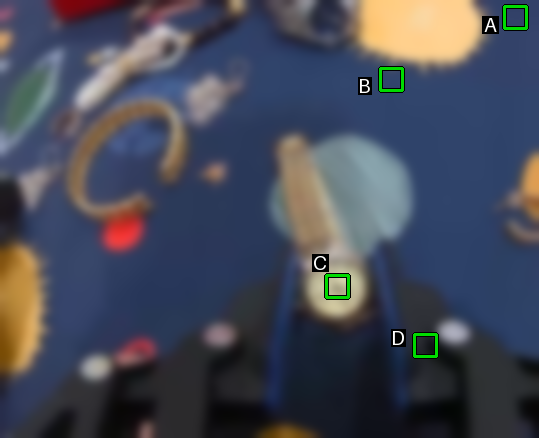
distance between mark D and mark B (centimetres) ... 12
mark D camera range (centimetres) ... 7
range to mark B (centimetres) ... 15
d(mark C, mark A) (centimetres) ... 15
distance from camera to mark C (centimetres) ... 11
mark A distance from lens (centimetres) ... 15
